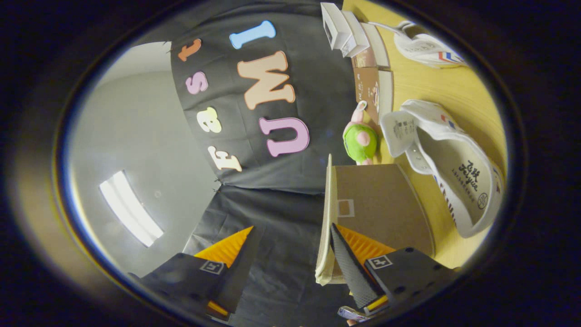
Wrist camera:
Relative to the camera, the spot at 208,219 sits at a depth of 1022 mm.
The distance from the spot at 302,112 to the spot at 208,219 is 1144 mm.
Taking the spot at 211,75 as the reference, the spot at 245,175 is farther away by 612 mm.
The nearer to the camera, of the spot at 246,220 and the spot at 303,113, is the spot at 303,113.
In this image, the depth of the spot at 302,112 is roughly 764 mm.
